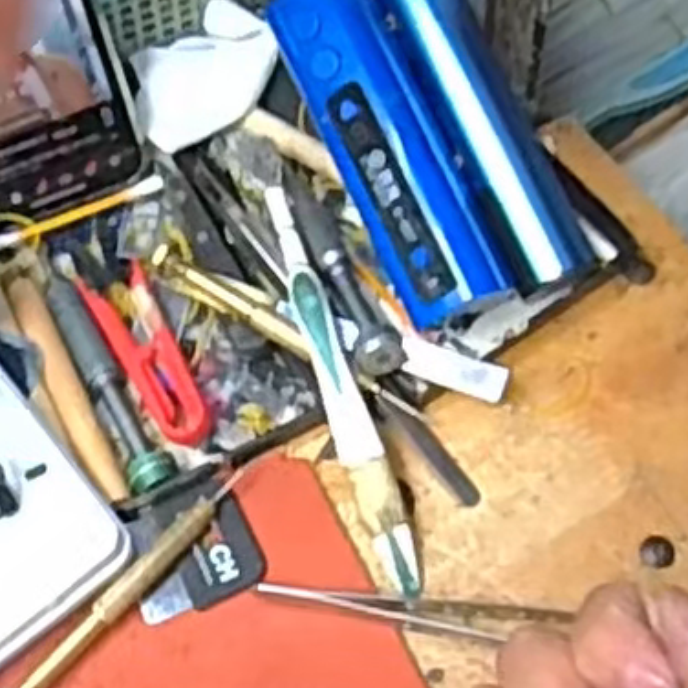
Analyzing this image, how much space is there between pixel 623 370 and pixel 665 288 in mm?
38

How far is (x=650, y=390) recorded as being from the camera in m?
0.44

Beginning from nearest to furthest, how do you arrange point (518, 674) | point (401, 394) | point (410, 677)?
point (518, 674) < point (410, 677) < point (401, 394)

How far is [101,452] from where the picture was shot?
1.392ft

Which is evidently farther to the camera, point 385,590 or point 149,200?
point 149,200

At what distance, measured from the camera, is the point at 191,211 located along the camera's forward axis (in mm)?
470

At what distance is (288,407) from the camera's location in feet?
1.44

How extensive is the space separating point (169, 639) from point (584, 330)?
0.18 m

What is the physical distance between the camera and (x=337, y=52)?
434mm

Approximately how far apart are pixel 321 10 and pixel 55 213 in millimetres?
130

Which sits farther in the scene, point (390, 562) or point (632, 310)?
point (632, 310)

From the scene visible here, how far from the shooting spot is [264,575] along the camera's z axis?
40.6 centimetres

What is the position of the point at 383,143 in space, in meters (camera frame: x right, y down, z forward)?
(0.013, -0.069, 0.428)

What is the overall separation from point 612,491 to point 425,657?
0.08 metres

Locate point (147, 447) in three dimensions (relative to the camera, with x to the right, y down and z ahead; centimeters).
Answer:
(-6.8, 3.6, 43.1)

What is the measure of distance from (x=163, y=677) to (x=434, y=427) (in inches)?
4.85

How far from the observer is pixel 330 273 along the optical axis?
0.44m

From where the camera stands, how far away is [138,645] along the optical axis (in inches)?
15.72

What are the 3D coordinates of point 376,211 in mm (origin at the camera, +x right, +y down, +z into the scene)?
(11, -46, 434)

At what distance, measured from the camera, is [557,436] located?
43.4cm

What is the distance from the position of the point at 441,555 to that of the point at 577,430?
65 millimetres

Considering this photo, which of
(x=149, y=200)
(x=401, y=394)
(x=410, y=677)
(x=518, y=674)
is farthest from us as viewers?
(x=149, y=200)
